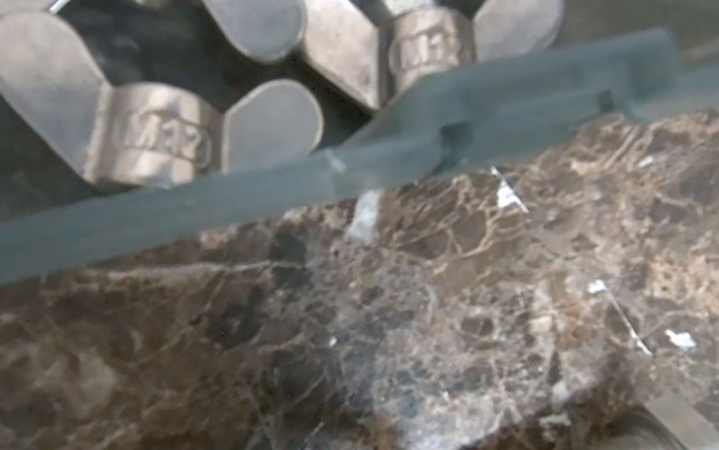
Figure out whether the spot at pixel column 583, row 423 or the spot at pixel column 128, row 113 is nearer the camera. the spot at pixel column 128, row 113
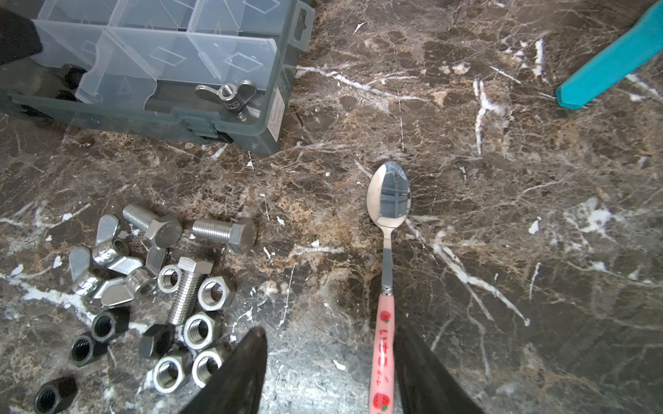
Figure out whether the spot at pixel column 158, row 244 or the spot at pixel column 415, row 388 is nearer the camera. the spot at pixel column 415, row 388
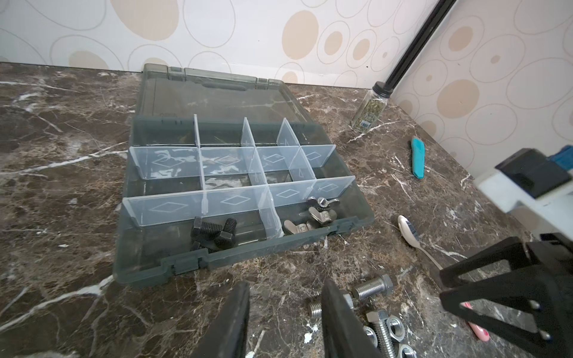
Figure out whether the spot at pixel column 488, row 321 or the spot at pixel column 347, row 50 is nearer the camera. the spot at pixel column 488, row 321
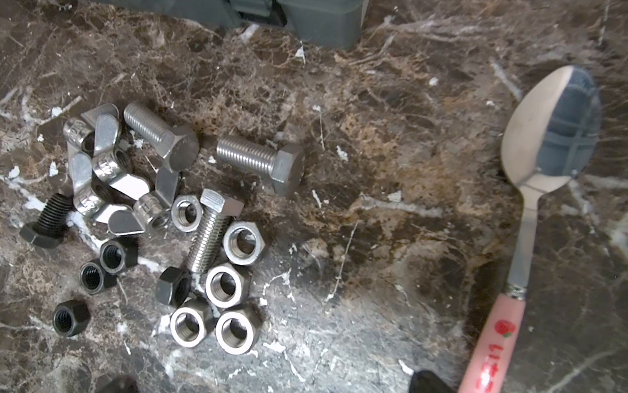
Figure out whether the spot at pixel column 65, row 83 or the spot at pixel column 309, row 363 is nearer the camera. the spot at pixel column 309, row 363
